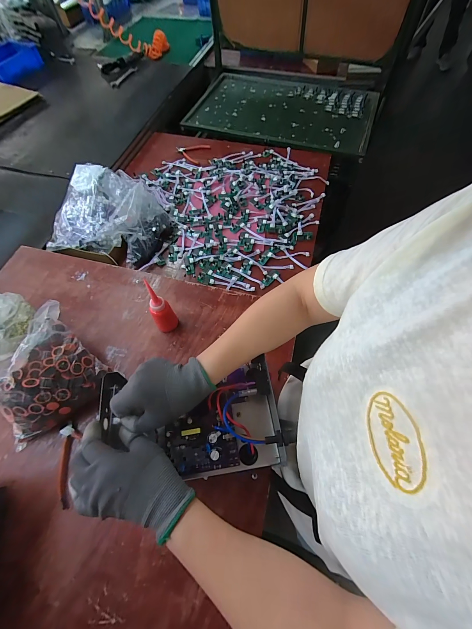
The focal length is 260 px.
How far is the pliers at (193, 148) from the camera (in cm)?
112.1
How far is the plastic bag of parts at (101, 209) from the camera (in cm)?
83.2
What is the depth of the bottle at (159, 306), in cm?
55.2
